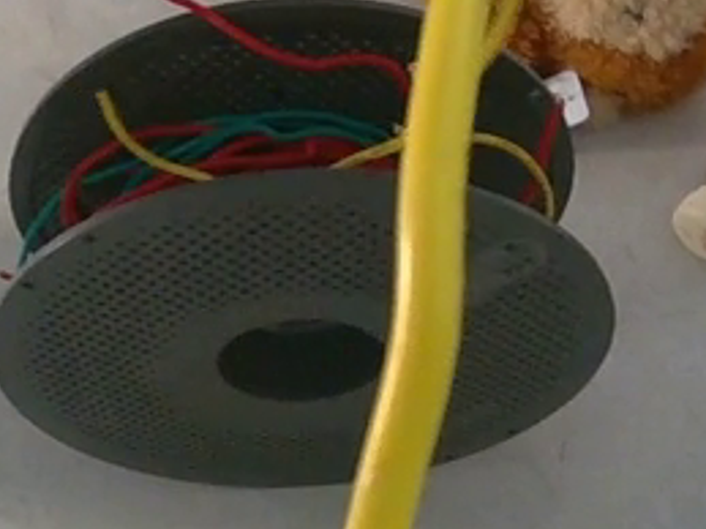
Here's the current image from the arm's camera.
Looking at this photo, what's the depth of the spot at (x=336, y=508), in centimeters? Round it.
Somewhere near 43 cm.
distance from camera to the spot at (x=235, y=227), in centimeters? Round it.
It's 27 cm away.
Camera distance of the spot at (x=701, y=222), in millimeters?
Around 482 mm.
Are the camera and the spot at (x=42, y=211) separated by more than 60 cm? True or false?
false
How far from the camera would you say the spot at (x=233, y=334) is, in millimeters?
Approximately 310 mm.
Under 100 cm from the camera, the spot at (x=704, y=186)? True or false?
true
